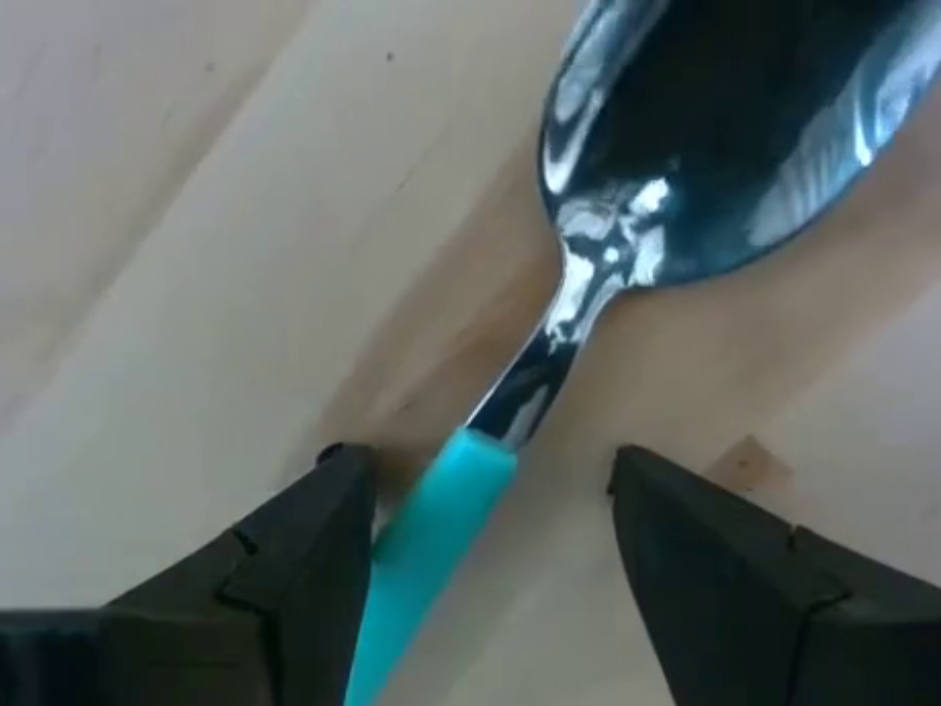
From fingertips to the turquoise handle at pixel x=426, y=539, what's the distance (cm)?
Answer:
The fingertips are 2.2 centimeters from the turquoise handle at pixel x=426, y=539.
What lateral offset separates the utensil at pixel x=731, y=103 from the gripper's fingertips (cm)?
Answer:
Looks like 2.2 centimeters to the right.
